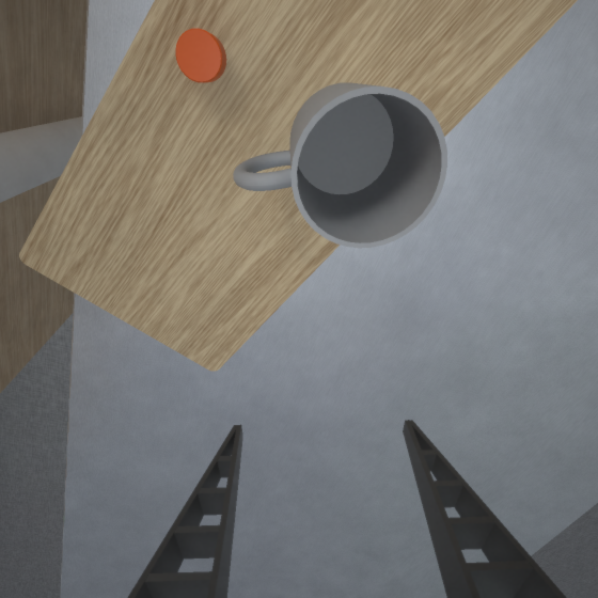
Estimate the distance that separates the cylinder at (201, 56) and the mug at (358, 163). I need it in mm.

129

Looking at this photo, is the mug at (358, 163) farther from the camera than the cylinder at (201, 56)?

Yes.

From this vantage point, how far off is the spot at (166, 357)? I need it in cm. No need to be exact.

39

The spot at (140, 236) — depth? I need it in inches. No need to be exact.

13

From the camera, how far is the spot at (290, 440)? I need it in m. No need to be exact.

0.46

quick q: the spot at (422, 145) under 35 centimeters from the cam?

Yes.

